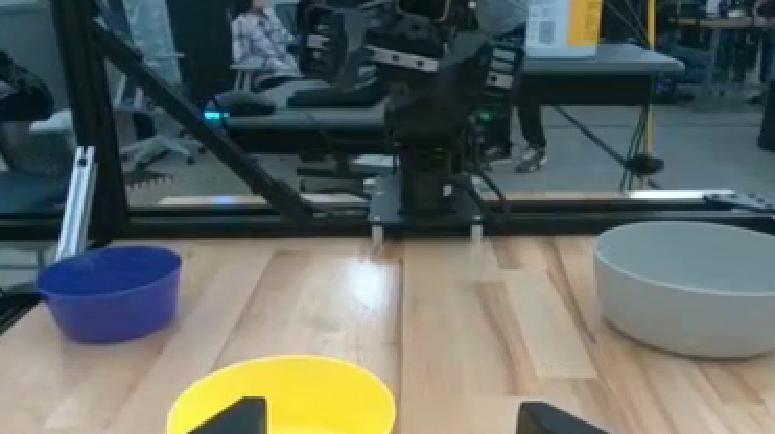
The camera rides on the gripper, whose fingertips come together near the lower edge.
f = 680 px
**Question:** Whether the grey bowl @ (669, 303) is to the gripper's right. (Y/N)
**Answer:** Y

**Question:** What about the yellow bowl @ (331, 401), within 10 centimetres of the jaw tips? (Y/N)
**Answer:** N

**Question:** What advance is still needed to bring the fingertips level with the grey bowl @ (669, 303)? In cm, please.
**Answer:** 33.9 centimetres

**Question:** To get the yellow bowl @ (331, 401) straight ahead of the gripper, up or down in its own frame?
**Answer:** down

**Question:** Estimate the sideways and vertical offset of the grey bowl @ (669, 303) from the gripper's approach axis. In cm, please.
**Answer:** right by 21.3 centimetres, down by 10.4 centimetres

